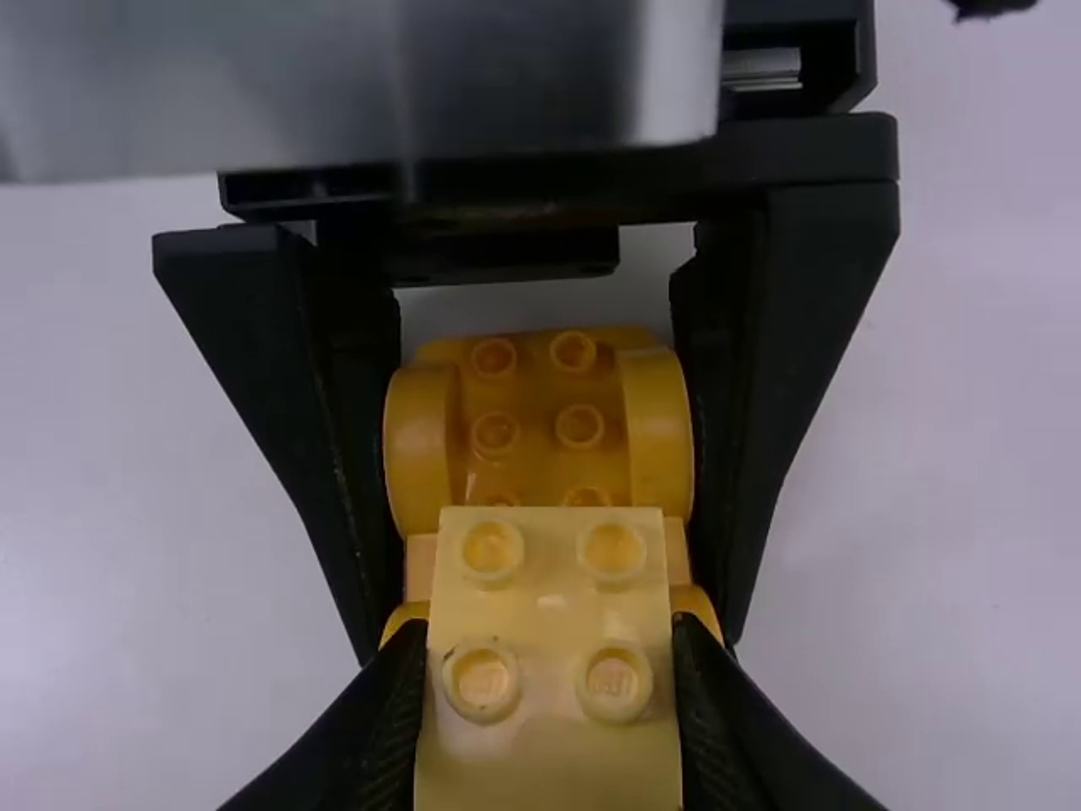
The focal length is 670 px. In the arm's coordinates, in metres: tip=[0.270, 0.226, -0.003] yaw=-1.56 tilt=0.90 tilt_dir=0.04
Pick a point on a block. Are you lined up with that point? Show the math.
Block: at (549, 649)
Where the gripper would land, going straight down: (547, 656)
Offset right in the picture ≈ 0.001 m
Offset up in the picture ≈ -0.001 m
Picture right, in the arm's axes = (cos(yaw), sin(yaw)) = (cos(-1.56), sin(-1.56)) = (0.011, -1.000)
Picture up, in the arm's axes = (-sin(yaw), cos(yaw)) = (1.000, 0.011)
Move = offset right × picture right + offset up × picture up = 0.001 × (0.011, -1.000) + (-0.001) × (1.000, 0.011) = (-0.001, -0.001) m
Goal = tip + move = (0.270, 0.226) + (-0.001, -0.001) = (0.269, 0.225) m
Distance to move = √((-0.001)² + (-0.001)²) = 0.001 m
Lined up (within 0.02 m)? 0.001 < 0.02, so yes
